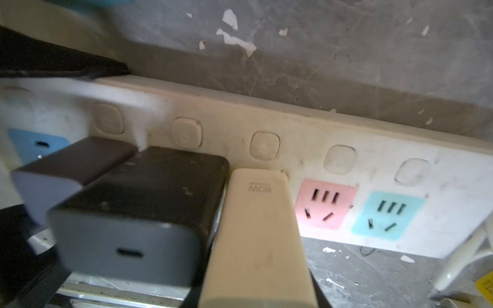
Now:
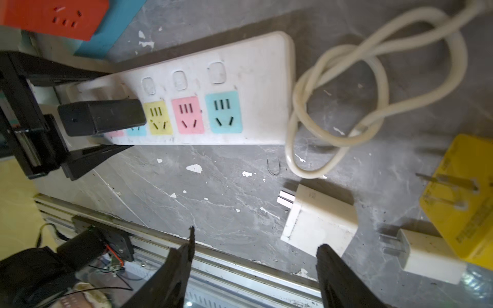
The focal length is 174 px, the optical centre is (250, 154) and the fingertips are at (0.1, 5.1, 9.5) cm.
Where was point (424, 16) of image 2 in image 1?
out of view
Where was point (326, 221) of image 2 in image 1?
out of view
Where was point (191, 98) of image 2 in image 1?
[344, 187]
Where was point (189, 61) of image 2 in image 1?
[380, 143]
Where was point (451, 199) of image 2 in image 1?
out of view
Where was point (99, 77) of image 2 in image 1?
[114, 80]
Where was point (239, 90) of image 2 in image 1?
[429, 200]
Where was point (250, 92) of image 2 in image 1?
[442, 206]
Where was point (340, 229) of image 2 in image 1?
out of view
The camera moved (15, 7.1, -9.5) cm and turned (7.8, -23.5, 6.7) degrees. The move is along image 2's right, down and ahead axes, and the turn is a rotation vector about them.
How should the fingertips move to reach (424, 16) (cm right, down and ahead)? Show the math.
Same point in image 1: out of view, so can't triangulate
Estimated depth ≈ 11.0 cm
Right of the camera ≈ 11.1 cm
Down from the camera ≈ -8.3 cm
Offset = (right, down, depth) - fingertips = (11.1, -8.3, 11.0) - (0.1, 5.1, 9.5) = (11.0, -13.4, 1.5) cm
Would the fingertips close on that exact spot? no
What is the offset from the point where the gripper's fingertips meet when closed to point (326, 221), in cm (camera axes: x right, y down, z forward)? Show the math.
Same point in image 1: out of view, so can't triangulate
Estimated depth ≈ 15.2 cm
Right of the camera ≈ 6.7 cm
Down from the camera ≈ 5.5 cm
Offset = (right, down, depth) - fingertips = (6.7, 5.5, 15.2) - (0.1, 5.1, 9.5) = (6.6, 0.4, 5.7) cm
Would the fingertips close on that exact spot? no
